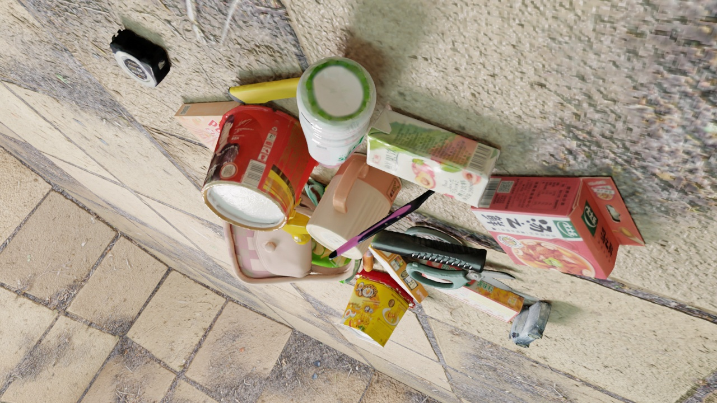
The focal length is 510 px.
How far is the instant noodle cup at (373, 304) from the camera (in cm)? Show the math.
Edge pixels: (391, 277), (352, 331)
Real size across the view ≈ 13.5 cm
Apparent size = √((391 - 352)² + (331 - 277)²) = 67 px
Distance from the camera = focal length × real size / apparent size = 510 × 13.5 / 67 = 102.8 cm
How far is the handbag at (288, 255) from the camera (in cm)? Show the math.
Edge pixels: (228, 252), (356, 268)
Real size across the view ≈ 22.1 cm
Apparent size = √((356 - 228)² + (268 - 252)²) = 129 px
Distance from the camera = focal length × real size / apparent size = 510 × 22.1 / 129 = 87.4 cm
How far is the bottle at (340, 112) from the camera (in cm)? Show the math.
Edge pixels: (335, 56), (335, 167)
Real size across the view ≈ 11.2 cm
Apparent size = 167 - 56 = 111 px
Distance from the camera = focal length × real size / apparent size = 510 × 11.2 / 111 = 51.5 cm
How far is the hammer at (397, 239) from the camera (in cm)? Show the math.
Edge pixels: (329, 254), (483, 270)
Real size across the view ≈ 21.4 cm
Apparent size = √((483 - 329)² + (270 - 254)²) = 155 px
Distance from the camera = focal length × real size / apparent size = 510 × 21.4 / 155 = 70.4 cm
